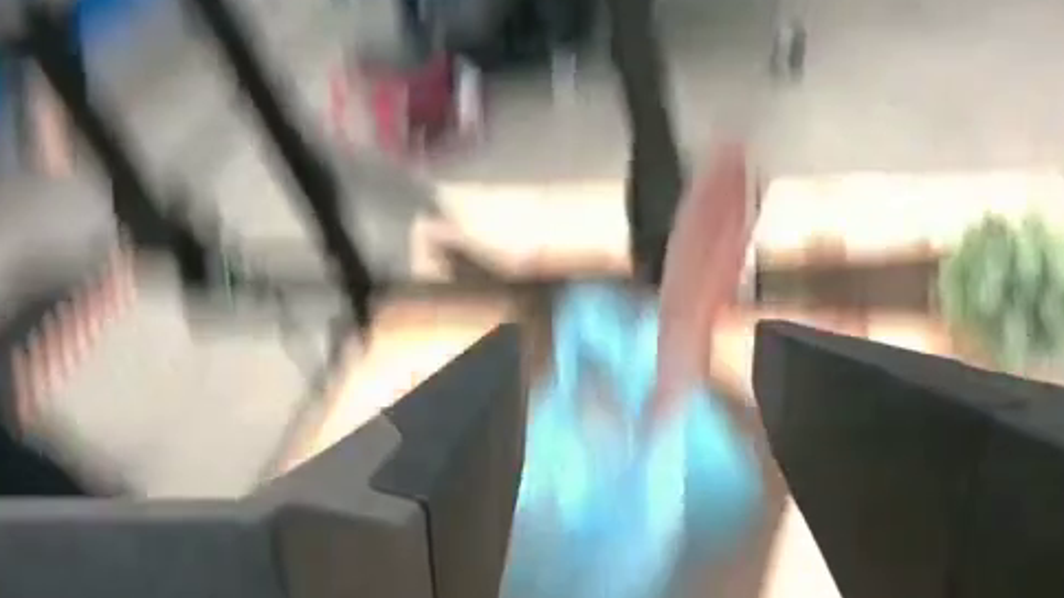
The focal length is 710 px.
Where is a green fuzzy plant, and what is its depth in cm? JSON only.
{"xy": [1040, 289], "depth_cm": 54.0}
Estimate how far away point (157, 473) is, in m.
1.707
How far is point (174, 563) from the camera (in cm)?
3.7
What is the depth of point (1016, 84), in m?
2.173
